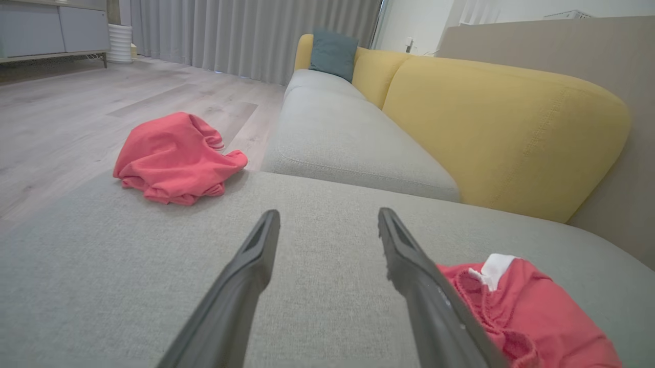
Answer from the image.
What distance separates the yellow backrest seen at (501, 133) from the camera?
around 25.9 inches
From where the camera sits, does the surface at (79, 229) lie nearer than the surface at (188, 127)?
yes
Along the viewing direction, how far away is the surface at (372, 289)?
around 10.1 inches
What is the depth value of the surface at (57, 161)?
around 36.9 inches
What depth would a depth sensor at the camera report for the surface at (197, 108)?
around 72.0 inches
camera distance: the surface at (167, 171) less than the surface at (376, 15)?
yes
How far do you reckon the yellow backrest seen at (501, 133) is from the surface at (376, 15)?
around 131.3 inches
